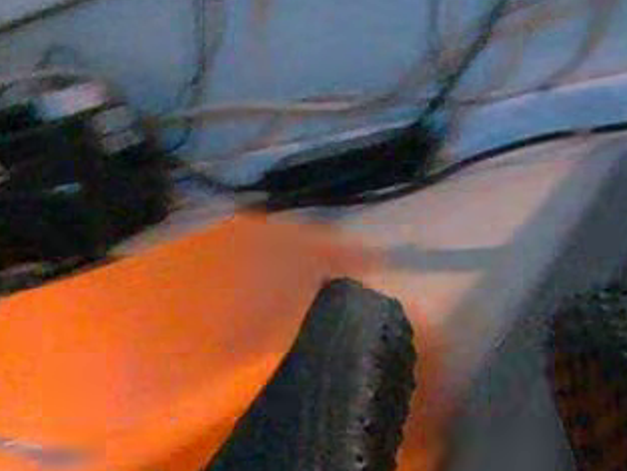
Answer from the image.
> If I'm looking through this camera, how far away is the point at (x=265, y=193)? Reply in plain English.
Close to 26 inches.
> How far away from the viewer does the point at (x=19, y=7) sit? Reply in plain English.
Close to 31 inches.
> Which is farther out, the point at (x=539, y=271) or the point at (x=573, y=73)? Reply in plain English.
I think the point at (x=573, y=73).
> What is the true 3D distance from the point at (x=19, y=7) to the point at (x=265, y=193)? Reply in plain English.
That's roughly 13 inches.
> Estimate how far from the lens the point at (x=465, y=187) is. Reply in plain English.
About 21 inches.
